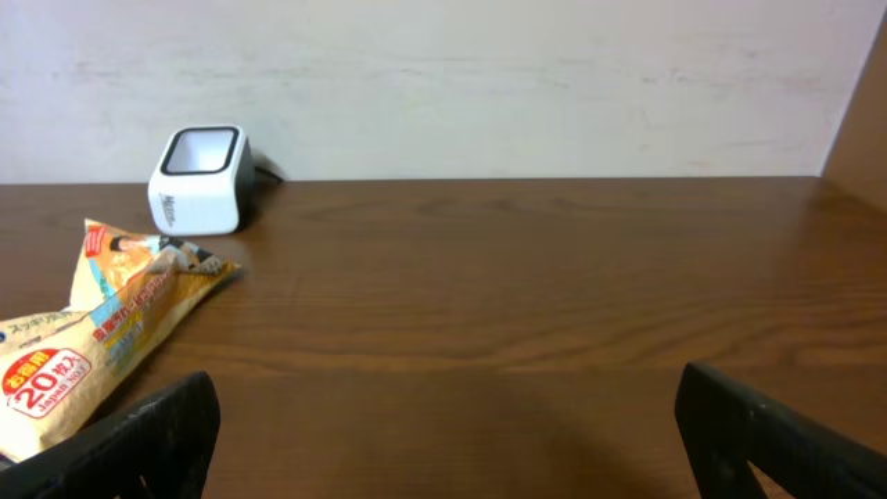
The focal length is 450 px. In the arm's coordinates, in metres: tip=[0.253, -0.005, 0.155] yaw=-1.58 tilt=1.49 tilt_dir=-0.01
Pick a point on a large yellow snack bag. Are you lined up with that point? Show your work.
Large yellow snack bag: pixel (72, 351)
Where the gripper would land if lowered straight down: below the image
Offset right in the image: about -0.220 m
Offset up in the image: about 0.134 m
Image right, in the arm's axes = (cos(yaw), sin(yaw)) = (cos(-1.58), sin(-1.58)) = (-0.009, -1.000)
Image up, in the arm's axes = (-sin(yaw), cos(yaw)) = (1.000, -0.009)
Move = offset right * image right + offset up * image up = -0.220 * (-0.009, -1.000) + 0.134 * (1.000, -0.009) = (0.136, 0.219) m
Target = tip + move = (0.253, -0.005) + (0.136, 0.219) = (0.389, 0.214) m
Length of the move = sqrt(0.136^2 + 0.219^2) = 0.258 m
Lined up (within 0.02 m)? 0.258 >= 0.02, so no
